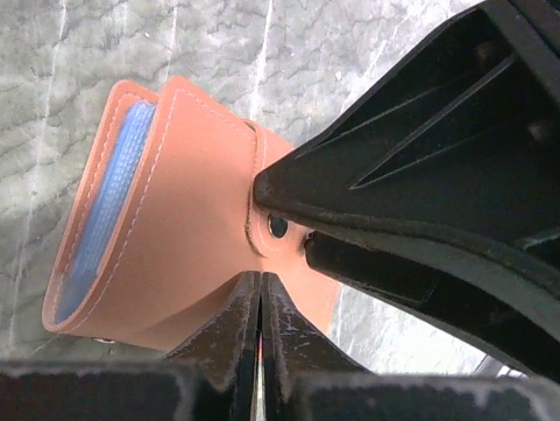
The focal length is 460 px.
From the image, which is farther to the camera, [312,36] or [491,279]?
[312,36]

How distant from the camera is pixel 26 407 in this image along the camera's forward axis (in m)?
0.031

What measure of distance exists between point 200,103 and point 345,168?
0.045 meters

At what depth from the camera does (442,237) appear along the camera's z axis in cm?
9.1

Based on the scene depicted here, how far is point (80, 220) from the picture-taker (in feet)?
0.415

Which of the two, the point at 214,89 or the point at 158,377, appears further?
the point at 214,89

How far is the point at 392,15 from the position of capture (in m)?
0.245

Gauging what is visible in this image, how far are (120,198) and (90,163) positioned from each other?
0.015m

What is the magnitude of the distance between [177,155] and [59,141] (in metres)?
0.033

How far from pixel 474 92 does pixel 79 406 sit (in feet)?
0.318

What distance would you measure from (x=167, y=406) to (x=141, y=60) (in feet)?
0.417

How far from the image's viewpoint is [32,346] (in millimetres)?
120

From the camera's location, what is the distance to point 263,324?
3.95 inches

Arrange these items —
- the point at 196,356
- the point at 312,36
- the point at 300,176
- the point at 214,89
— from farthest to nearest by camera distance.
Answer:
the point at 312,36 → the point at 214,89 → the point at 300,176 → the point at 196,356

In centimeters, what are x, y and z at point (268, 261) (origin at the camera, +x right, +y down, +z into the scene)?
(-0.4, 1.7, 15.4)

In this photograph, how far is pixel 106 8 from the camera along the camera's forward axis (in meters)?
0.130

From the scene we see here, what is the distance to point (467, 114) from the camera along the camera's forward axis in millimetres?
104

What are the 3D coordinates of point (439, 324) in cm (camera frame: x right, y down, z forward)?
(4.5, 3.3, 13.0)

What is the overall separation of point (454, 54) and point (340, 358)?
0.082 m

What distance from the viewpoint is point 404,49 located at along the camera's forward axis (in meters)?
0.256

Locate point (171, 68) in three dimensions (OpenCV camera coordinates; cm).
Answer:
(-3.5, -4.6, 14.8)

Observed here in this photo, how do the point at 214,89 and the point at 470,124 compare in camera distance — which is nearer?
the point at 470,124

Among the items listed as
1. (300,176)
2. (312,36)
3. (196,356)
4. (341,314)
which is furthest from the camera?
(341,314)
